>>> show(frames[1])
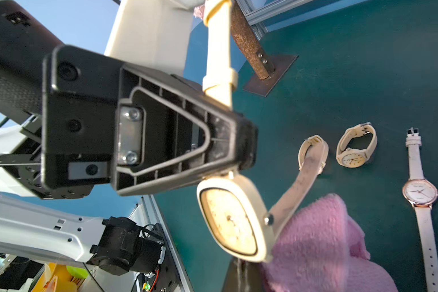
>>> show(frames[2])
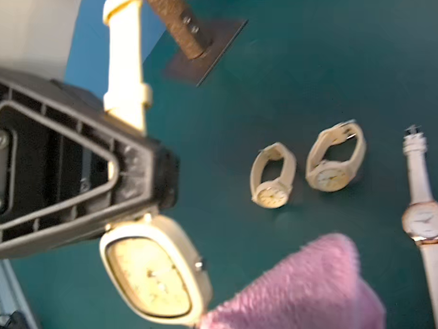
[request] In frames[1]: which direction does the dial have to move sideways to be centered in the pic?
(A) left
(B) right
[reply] A
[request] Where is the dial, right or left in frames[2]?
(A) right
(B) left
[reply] B
